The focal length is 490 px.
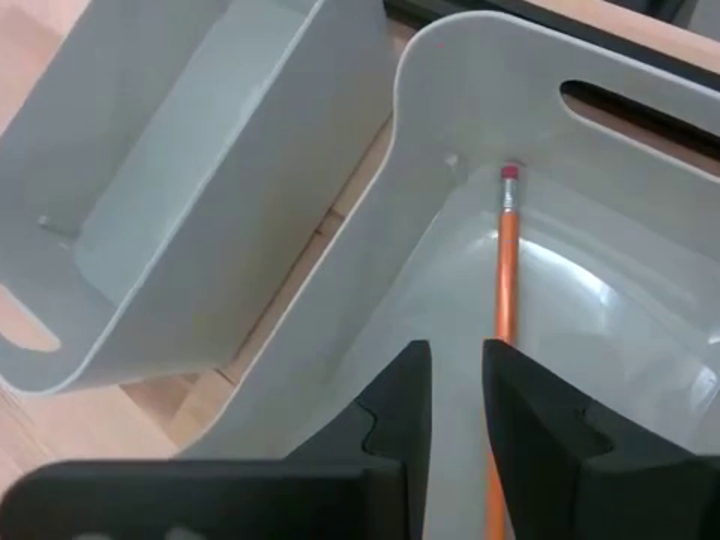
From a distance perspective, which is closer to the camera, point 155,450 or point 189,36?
point 155,450

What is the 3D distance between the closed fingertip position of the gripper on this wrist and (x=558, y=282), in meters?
0.097

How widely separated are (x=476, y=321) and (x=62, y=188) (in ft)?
0.724

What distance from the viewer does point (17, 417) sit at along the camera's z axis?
27.4 centimetres

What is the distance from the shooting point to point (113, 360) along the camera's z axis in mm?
162

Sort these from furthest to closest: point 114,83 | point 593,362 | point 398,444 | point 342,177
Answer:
point 114,83 > point 342,177 > point 593,362 > point 398,444

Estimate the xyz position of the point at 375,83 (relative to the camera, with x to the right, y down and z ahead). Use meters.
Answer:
(0.007, -0.076, 0.200)

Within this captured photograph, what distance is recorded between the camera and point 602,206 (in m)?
0.183

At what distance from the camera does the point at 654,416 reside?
0.534 feet

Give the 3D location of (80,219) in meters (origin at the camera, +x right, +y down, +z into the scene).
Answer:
(-0.152, -0.027, 0.281)

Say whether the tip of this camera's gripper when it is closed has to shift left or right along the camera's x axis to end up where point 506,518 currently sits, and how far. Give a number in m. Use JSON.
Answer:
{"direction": "right", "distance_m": 0.032}

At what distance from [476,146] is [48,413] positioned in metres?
0.253

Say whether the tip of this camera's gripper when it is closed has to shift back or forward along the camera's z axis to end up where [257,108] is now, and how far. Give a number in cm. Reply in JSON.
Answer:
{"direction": "forward", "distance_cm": 4.6}

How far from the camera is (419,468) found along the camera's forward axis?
0.233ft

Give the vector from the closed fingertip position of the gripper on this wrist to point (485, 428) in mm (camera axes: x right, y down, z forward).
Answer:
(27, 42, 77)

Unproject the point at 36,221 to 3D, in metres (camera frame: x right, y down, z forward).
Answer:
(-0.162, -0.024, 0.261)

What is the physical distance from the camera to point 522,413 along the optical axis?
7.5cm

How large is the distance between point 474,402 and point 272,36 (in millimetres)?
214

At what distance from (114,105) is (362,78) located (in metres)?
0.147

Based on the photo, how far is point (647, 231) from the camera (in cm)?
17.5

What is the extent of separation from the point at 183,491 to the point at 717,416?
182 millimetres

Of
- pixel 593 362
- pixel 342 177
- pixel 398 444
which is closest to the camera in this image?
pixel 398 444

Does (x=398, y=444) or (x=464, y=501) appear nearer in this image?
(x=398, y=444)

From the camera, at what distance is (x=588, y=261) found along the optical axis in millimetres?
181

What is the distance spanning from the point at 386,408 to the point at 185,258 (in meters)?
0.112

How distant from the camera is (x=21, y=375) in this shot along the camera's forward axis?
0.554 ft
